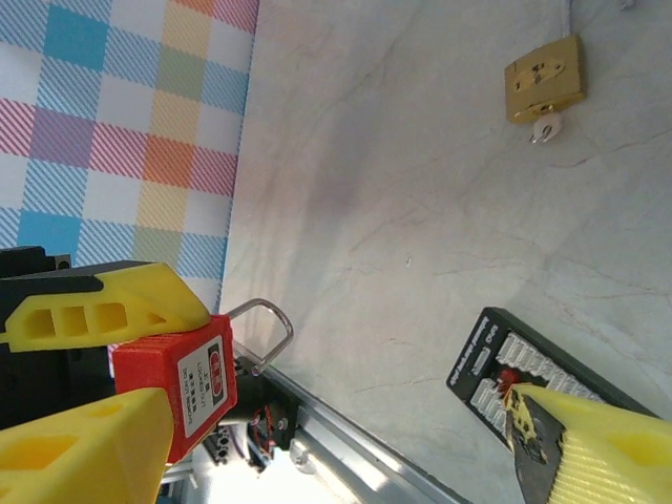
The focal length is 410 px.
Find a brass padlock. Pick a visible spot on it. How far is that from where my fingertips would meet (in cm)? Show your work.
Where the fingertips would meet: pixel (337, 409), depth ~ 9.3 cm
Brass padlock: pixel (544, 81), depth ~ 25.7 cm
Forward = object depth - fingertip depth = 25.7 - 9.3 = 16.4 cm
Right of the fingertips ~ 13.3 cm
Down from the fingertips ~ -14.3 cm
Straight-line distance = sqrt(forward**2 + right**2 + down**2) = sqrt(16.4**2 + 13.3**2 + (-14.3)**2) = 25.5 cm
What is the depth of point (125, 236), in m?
0.76
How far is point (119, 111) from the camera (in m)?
0.75
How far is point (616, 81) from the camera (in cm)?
23.7
